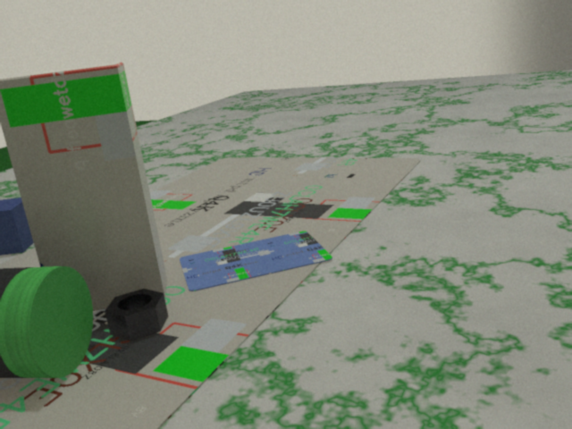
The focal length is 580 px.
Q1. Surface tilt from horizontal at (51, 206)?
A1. About 90 deg

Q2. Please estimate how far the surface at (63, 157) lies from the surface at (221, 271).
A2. About 110mm

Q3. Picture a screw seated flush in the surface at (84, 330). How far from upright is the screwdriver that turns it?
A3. About 90 deg

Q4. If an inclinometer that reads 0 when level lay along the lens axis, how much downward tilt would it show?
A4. About 19 deg

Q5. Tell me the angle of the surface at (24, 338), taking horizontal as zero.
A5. About 77 deg

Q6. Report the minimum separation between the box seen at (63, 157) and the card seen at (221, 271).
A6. About 10mm

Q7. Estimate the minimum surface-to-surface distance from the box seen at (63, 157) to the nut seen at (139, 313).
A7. About 12mm

